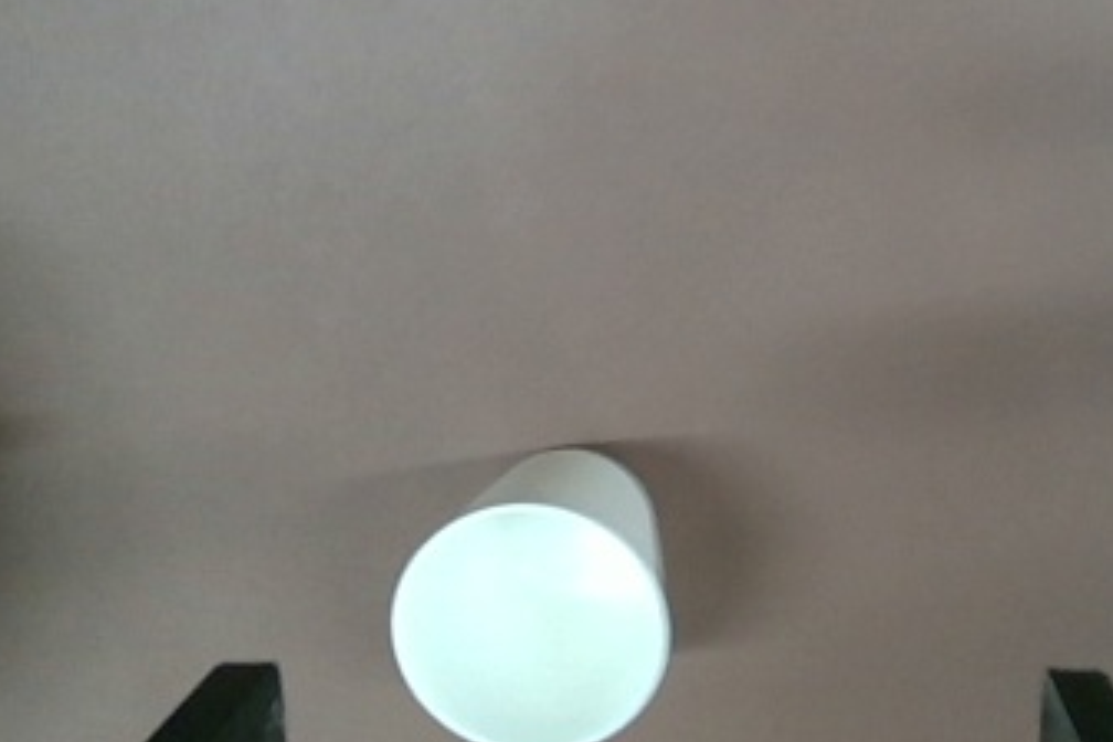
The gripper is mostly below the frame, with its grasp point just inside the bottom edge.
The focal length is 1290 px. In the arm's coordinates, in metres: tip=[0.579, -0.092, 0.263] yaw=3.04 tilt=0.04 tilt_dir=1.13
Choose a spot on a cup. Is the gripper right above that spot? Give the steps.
Cup: pixel (528, 611)
Going straight down, the gripper lands at: (723, 337)
Gap right in the image ≈ -0.054 m
Gap up in the image ≈ -0.063 m
Image right, in the arm's axes = (cos(yaw), sin(yaw)) = (cos(3.04), sin(3.04)) = (-0.995, 0.101)
Image up, in the arm's axes = (-sin(yaw), cos(yaw)) = (-0.101, -0.995)
Move = gap right × image right + gap up × image up = -0.054 × (-0.995, 0.101) + (-0.063) × (-0.101, -0.995) = (0.060, 0.057) m
Goal = tip + move = (0.579, -0.092) + (0.060, 0.057) = (0.639, -0.035) m
Length of the move = √(0.060² + 0.057²) = 0.083 m
Lined up (within 0.02 m)? 0.083 ≥ 0.02, so no
